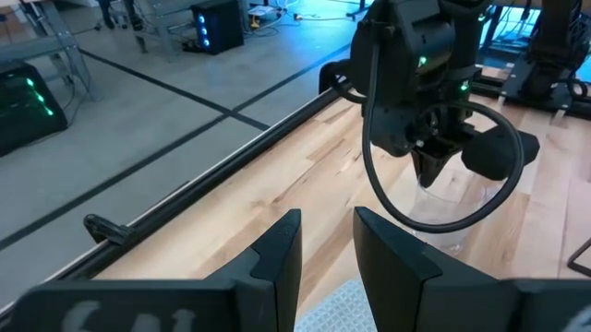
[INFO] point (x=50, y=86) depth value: 262.2 centimeters
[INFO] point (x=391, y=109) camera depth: 25.9 centimeters
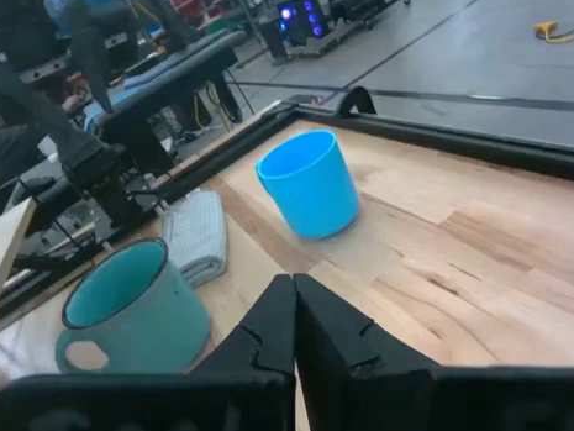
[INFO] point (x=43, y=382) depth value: 3.3 centimeters
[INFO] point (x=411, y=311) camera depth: 31.8 centimeters
